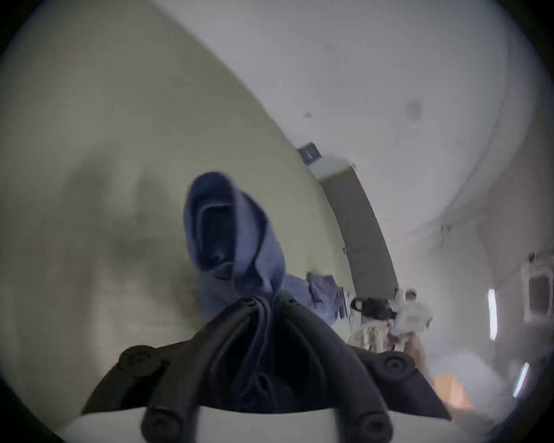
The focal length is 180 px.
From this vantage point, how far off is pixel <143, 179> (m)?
Around 0.150 m.
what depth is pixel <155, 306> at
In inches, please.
4.9 in, roughly.
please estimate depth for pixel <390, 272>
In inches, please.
Roughly 35.8 in from the viewpoint.
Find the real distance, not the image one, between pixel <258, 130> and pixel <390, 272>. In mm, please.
1043 mm or so.
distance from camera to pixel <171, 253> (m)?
Maybe 0.159 m.
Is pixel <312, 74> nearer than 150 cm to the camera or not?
yes
